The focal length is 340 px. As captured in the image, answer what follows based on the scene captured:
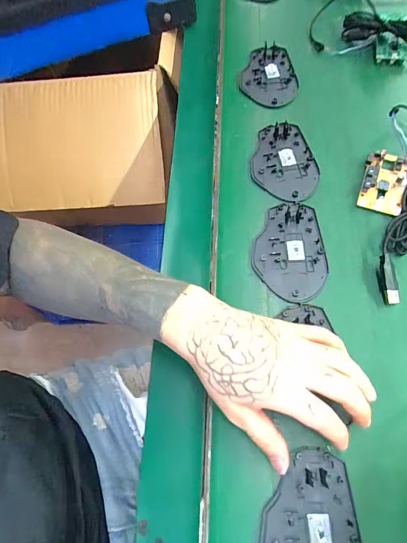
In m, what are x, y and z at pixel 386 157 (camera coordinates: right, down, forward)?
(0.210, -0.131, 0.396)

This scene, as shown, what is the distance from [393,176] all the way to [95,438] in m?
0.453

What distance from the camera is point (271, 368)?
243mm

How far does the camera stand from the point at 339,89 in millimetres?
472

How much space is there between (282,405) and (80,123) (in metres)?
0.451

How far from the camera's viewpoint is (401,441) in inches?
11.30

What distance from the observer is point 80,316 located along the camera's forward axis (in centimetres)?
32.4

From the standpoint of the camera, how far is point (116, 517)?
35.2 cm

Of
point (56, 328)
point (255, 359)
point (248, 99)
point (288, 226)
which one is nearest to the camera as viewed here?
point (255, 359)

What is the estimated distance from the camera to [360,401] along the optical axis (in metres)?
0.260

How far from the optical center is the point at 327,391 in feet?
0.828

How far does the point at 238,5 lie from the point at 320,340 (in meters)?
0.553

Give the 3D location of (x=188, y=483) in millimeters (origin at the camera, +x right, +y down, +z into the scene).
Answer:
(-12, 176, 286)

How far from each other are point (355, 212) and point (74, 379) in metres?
0.399

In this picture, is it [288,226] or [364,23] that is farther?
[364,23]

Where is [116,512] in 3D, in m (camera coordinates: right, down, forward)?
(-0.090, 0.248, 0.354)

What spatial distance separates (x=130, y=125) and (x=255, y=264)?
28.3 centimetres

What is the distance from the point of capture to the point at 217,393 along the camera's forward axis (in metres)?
0.257

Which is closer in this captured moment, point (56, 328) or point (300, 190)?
point (300, 190)

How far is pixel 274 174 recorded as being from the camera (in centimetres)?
39.9

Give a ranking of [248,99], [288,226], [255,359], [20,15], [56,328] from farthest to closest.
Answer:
[56,328] → [20,15] → [248,99] → [288,226] → [255,359]

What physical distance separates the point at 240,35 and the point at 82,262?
17.57 inches

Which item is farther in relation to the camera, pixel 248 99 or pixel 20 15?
pixel 20 15
